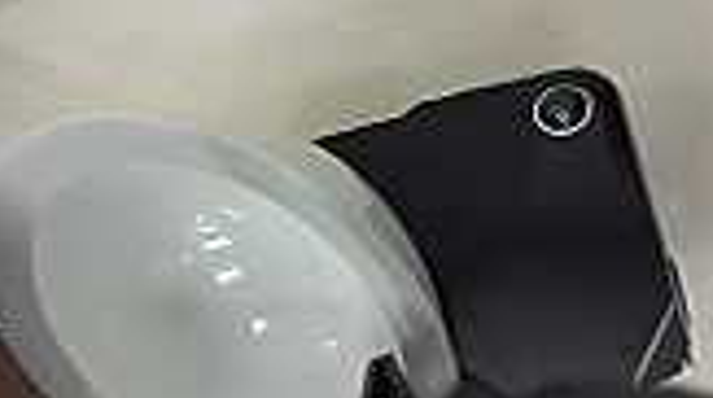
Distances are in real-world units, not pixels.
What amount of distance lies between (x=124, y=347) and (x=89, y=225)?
63mm

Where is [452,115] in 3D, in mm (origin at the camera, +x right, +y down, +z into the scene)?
(111, -96, 457)

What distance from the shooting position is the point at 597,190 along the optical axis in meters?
0.384

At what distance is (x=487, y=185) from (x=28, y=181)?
37.9 cm

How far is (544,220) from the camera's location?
396 millimetres

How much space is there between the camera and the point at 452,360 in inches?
6.99

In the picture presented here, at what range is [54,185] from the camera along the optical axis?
16.4cm

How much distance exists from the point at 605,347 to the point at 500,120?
24.1 cm

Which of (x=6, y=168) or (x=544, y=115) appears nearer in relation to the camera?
(x=6, y=168)

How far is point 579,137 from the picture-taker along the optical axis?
0.398m

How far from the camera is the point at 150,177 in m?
0.165

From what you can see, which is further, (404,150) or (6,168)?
(404,150)

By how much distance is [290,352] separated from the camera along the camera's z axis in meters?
0.185

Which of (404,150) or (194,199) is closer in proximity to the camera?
(194,199)

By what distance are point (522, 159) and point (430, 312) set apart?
0.297 metres

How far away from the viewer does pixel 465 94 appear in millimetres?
455

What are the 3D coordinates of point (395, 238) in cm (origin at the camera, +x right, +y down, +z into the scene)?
(1.8, 1.8, 17.8)

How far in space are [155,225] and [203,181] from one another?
0.033 metres

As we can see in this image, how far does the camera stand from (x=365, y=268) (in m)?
0.162

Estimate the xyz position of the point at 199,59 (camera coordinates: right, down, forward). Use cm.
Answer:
(-36.7, -32.7, 91.9)

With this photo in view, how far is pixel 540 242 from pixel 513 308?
7.0cm
